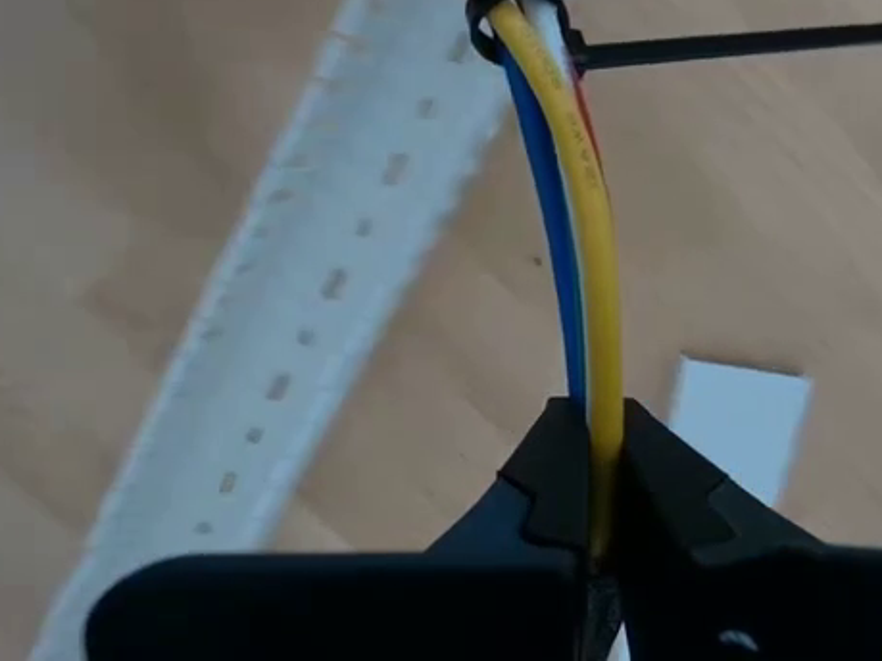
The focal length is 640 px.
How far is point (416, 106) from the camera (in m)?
0.228
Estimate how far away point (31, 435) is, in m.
0.260
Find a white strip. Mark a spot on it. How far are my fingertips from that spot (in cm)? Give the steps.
Where the fingertips would meet: at (589, 424), depth ≈ 10.9 cm
White strip: at (396, 120), depth ≈ 23.0 cm
Forward = object depth - fingertip depth = 23.0 - 10.9 = 12.1 cm
Right of the fingertips ≈ -5.8 cm
Down from the fingertips ≈ -9.0 cm
Distance = √(forward² + right² + down²) = √(12.1² + (-5.8)² + (-9.0)²) = 16.2 cm
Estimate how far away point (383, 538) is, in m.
0.265
